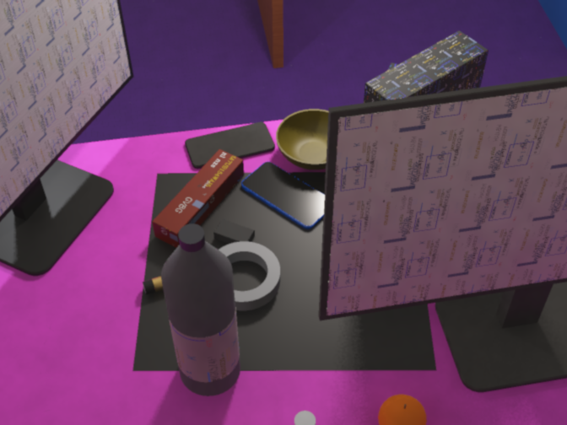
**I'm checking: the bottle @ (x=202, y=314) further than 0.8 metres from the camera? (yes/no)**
yes

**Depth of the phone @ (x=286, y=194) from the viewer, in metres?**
1.43 metres

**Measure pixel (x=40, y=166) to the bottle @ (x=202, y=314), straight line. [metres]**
0.47 metres

